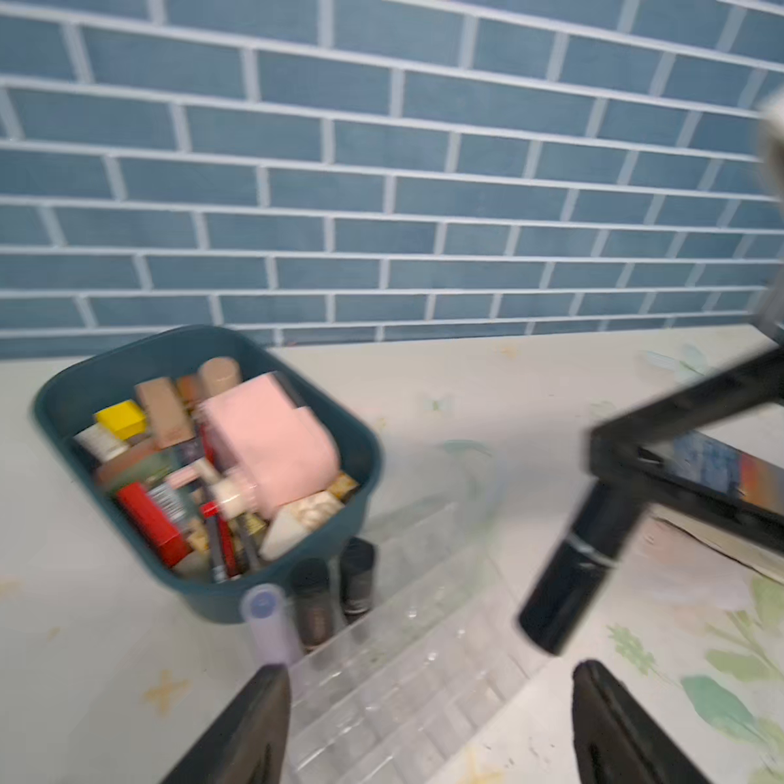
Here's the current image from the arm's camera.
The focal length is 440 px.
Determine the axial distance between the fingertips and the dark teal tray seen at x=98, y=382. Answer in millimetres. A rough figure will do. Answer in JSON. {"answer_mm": 276}
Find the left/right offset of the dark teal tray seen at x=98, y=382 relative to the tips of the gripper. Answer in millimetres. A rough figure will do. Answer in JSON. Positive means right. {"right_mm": -275}
